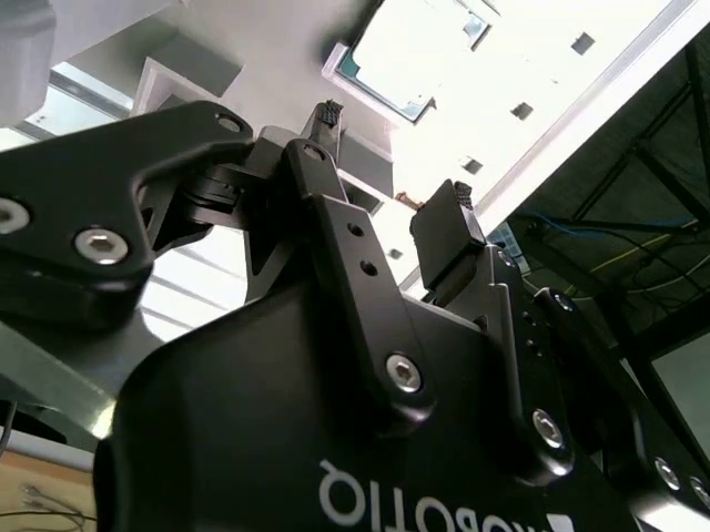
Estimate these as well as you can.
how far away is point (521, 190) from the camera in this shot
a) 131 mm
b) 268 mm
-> b
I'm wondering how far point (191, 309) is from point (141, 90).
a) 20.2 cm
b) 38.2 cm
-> a
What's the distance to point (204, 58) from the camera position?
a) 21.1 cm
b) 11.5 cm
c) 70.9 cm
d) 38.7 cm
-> a
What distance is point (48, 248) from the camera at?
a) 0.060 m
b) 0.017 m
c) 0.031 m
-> a
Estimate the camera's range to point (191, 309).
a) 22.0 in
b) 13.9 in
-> b
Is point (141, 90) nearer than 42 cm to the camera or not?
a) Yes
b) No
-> a
